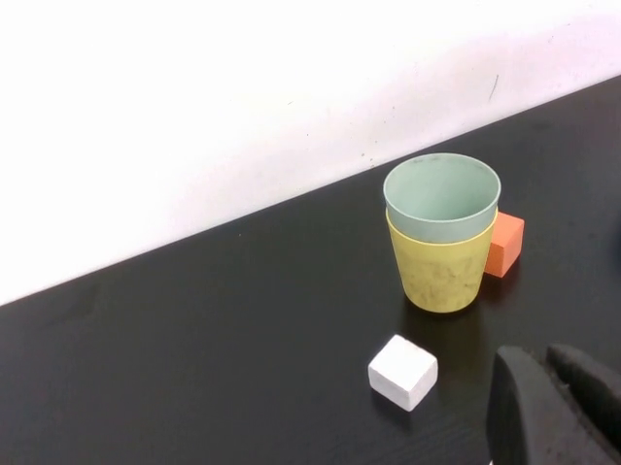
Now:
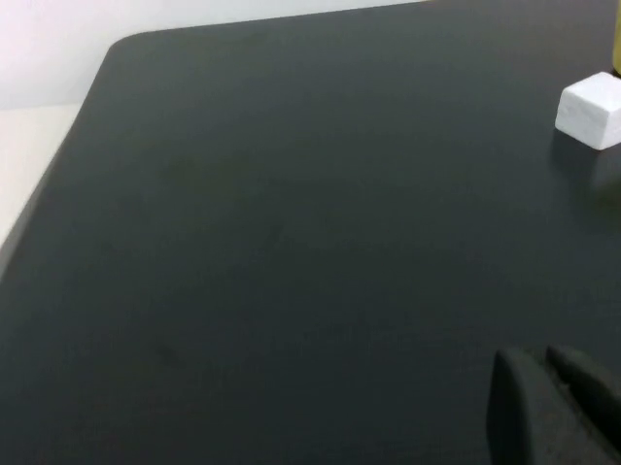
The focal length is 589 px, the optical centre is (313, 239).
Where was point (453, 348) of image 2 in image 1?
out of view
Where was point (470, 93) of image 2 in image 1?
[294, 355]
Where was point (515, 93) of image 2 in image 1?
[332, 347]
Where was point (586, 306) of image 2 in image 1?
out of view
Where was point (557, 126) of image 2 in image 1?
[373, 387]
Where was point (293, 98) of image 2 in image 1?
[132, 397]
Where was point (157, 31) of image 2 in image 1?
out of view
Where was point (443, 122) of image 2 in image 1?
[277, 404]
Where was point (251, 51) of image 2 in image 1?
[80, 331]
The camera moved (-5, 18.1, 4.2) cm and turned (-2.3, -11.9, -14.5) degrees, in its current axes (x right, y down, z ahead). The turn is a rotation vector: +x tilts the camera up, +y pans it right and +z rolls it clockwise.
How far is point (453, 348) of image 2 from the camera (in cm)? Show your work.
In image 1: out of view, so can't triangulate
Estimated depth ~ 24.8 cm
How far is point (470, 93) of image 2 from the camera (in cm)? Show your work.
In image 1: (294, 355)
Lens distortion: small
With the camera's turn undone = (294, 355) rotated by (2.3, 11.9, 14.5) degrees = (390, 339)
Shift in y = 339 - 93 = 246 px
Pixels from centre = 339 - 239 = 100 px
Depth = (focal length * move down - pixels from centre * move ahead) / shift = (589 * 18.1 - 100 * 4.2) / 246 = (10660.9 - 420) / 246 = 10240.9 / 246 = 41.6 cm
